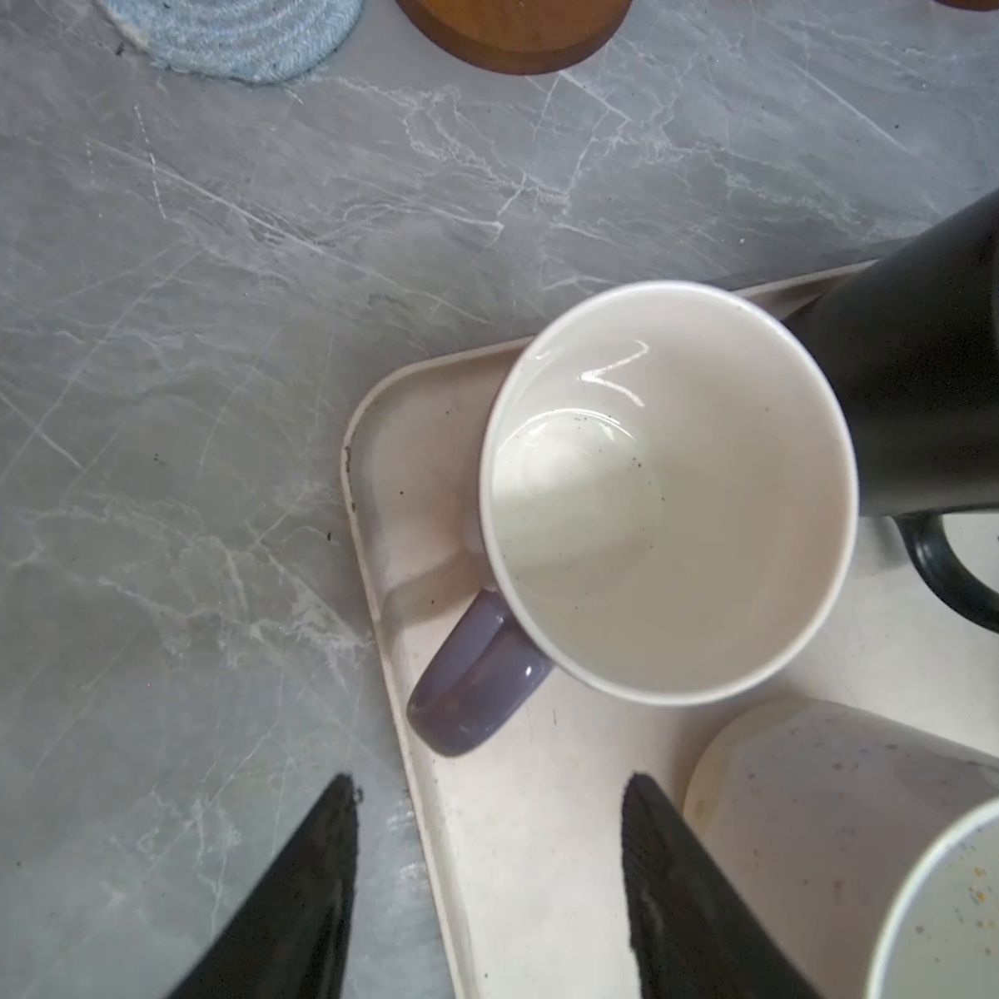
the lavender mug at 664,494 ahead of fingertips along the gripper's pointing direction ... 5 inches
required lateral move for the lavender mug at 664,494 ... Right
